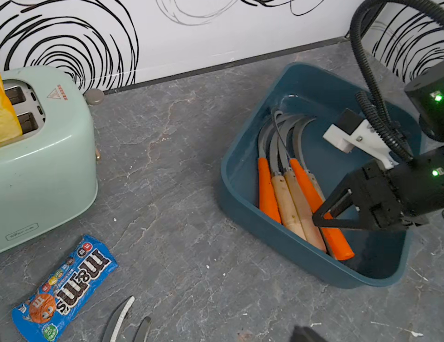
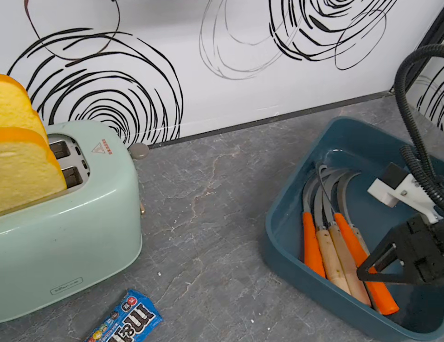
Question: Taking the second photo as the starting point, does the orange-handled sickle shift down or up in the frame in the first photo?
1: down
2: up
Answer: 2

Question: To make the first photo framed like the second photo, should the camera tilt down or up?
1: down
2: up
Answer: 2

